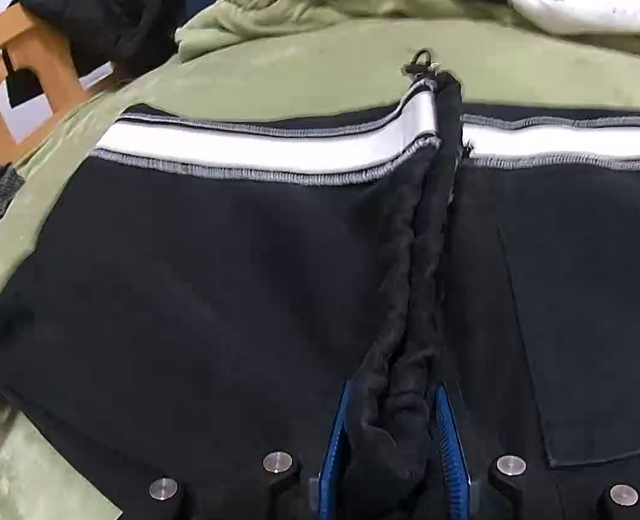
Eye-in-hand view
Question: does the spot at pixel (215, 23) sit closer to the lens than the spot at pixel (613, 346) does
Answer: No

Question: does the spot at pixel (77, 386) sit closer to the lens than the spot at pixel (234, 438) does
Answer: No

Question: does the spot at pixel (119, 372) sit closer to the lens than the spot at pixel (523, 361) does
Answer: No

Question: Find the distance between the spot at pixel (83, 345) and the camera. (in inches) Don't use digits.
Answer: Six inches

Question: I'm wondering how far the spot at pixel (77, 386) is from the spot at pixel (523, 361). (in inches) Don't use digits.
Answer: Seven inches

